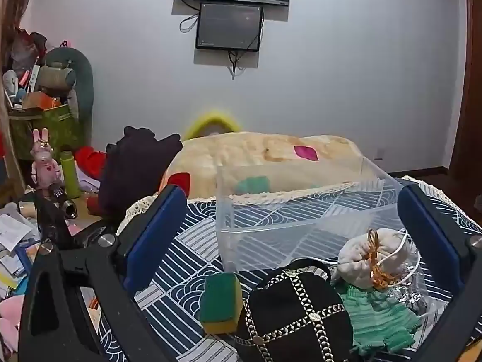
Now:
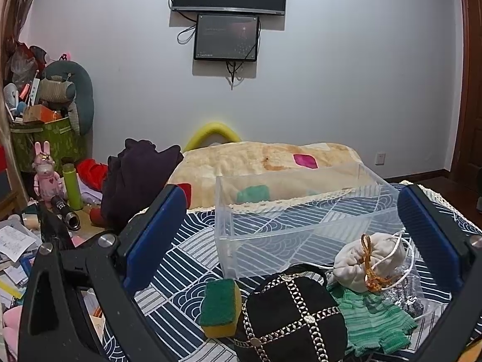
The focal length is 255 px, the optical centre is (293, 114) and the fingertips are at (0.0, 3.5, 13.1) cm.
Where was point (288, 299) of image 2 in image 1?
[292, 296]
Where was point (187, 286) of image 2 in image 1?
[186, 279]
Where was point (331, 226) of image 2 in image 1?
[334, 220]
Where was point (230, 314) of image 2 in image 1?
[231, 309]
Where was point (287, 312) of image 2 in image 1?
[291, 309]
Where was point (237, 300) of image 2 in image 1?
[238, 294]
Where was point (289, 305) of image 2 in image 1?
[294, 302]
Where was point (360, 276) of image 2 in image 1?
[366, 272]
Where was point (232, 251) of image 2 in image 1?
[232, 244]
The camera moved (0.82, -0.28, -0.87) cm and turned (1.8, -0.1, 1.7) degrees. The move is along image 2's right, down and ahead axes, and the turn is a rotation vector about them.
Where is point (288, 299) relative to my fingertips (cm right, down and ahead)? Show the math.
In image 1: (292, 296)
Lens distortion: too large to triangulate
Depth by eye ≈ 17.2 cm
Right of the camera ≈ -0.4 cm
Down from the camera ≈ 15.4 cm
Offset = (right, down, depth) - fingertips = (-0.4, 15.4, 17.2) - (0.0, 3.5, 13.1) = (-0.4, 11.9, 4.1) cm
Between the fingers? no
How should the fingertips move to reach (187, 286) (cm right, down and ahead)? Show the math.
In image 1: (186, 279)
Lens distortion: too large to triangulate
Depth by eye ≈ 24.0 cm
Right of the camera ≈ -12.9 cm
Down from the camera ≈ 21.0 cm
Offset = (right, down, depth) - fingertips = (-12.9, 21.0, 24.0) - (0.0, 3.5, 13.1) = (-12.9, 17.5, 10.9) cm
Between the fingers? no
